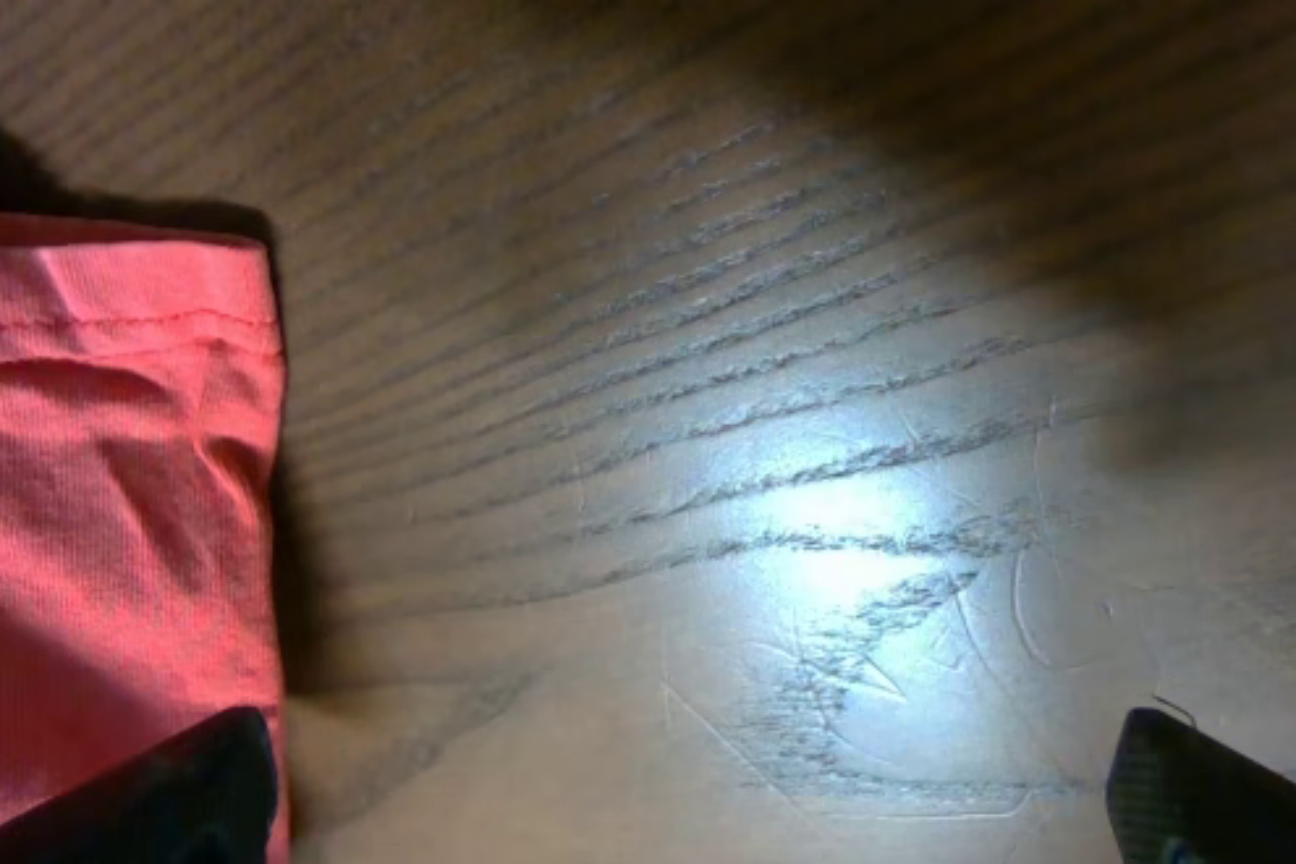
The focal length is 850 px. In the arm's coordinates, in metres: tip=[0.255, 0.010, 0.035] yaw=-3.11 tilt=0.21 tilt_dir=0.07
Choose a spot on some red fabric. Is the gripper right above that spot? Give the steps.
Red fabric: pixel (72, 354)
Spot straight below the gripper: (754, 552)
Offset right in the picture ~ -0.110 m
Offset up in the picture ~ 0.031 m
Picture right, in the arm's axes = (cos(yaw), sin(yaw)) = (cos(-3.11), sin(-3.11)) = (-1.000, -0.032)
Picture up, in the arm's axes = (-sin(yaw), cos(yaw)) = (0.032, -1.000)
Move = offset right * picture right + offset up * picture up = -0.110 * (-1.000, -0.032) + 0.031 * (0.032, -1.000) = (0.111, -0.027) m
Target = tip + move = (0.255, 0.010) + (0.111, -0.027) = (0.366, -0.017) m
Length of the move = sqrt(0.111**2 + (-0.027)**2) = 0.114 m
Lined up (within 0.02 m)? 0.114 >= 0.02, so no
